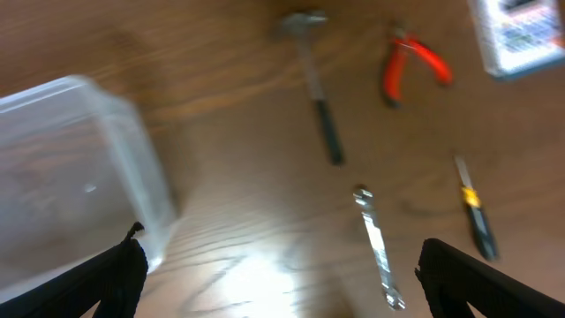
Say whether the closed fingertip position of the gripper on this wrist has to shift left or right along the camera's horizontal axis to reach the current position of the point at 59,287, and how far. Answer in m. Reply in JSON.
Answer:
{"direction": "left", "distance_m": 0.048}

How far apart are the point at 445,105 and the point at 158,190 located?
37.0 cm

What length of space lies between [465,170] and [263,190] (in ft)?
0.855

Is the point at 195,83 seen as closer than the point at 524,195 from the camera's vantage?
Yes

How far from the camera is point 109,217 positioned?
348 millimetres

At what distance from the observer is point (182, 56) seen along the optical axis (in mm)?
335

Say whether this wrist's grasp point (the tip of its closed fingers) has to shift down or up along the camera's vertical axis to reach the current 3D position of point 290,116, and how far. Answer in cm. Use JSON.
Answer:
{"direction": "up", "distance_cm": 8.5}

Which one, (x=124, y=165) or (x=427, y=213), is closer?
(x=124, y=165)

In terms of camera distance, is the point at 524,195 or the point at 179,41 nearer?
the point at 179,41

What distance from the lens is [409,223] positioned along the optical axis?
1.209 ft

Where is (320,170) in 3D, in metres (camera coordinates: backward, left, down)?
(-0.356, -0.050, 0.015)

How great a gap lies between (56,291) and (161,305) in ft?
1.166

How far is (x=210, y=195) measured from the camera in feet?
1.154

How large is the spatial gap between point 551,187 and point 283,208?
0.354m

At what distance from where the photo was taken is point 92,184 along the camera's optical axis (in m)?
0.343

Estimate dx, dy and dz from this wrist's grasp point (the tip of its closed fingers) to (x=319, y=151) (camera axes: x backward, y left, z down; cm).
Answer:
(-25.9, -4.9, -4.2)

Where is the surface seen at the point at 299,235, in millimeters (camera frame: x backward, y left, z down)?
(-362, -25, 98)

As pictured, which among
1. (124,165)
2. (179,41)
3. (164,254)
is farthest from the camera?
(164,254)

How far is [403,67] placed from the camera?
1.147 feet

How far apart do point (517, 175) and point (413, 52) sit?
0.212 m

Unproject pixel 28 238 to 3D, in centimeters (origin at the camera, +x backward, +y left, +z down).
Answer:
(-34.5, 30.5, 9.8)

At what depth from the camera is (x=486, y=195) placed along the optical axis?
0.371 meters

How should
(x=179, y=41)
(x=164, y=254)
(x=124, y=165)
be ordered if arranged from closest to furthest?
1. (x=124, y=165)
2. (x=179, y=41)
3. (x=164, y=254)

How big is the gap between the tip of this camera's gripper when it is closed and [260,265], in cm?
28.8

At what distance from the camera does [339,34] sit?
1.123 feet

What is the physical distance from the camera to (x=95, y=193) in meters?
0.344

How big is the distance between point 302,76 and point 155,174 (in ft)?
0.697
